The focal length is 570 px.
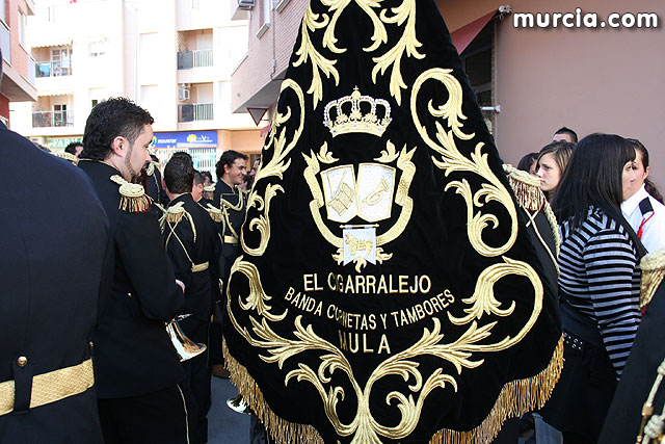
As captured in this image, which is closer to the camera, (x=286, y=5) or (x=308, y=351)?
(x=308, y=351)

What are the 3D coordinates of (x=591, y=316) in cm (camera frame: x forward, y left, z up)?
(249, -113, -41)

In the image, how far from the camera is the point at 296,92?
220 centimetres

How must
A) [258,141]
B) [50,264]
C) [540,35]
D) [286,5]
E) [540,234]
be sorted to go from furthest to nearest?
[258,141], [286,5], [540,35], [540,234], [50,264]

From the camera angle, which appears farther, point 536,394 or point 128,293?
point 128,293

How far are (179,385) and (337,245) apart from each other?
1269mm

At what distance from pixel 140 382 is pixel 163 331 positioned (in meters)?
0.26

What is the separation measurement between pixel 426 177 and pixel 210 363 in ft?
12.5

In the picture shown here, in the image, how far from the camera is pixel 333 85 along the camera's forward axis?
2.12 m

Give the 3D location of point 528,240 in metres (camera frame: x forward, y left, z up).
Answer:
(1.93, -0.66, -0.06)

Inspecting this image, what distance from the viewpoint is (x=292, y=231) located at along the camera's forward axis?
7.02 ft

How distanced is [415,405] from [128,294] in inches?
55.3

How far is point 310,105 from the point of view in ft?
7.10

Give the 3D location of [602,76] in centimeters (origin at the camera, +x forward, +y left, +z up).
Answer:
(563, -265, 143)

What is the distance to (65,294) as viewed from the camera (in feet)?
5.23

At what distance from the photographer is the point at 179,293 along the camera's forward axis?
8.82ft

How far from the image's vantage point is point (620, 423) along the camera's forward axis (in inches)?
50.9

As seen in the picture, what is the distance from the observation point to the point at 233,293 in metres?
2.26

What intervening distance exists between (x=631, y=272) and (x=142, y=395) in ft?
7.10

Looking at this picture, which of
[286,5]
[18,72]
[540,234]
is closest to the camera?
[540,234]

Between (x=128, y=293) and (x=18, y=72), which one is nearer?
(x=128, y=293)

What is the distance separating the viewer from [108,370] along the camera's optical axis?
99.9 inches

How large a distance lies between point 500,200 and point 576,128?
4465mm
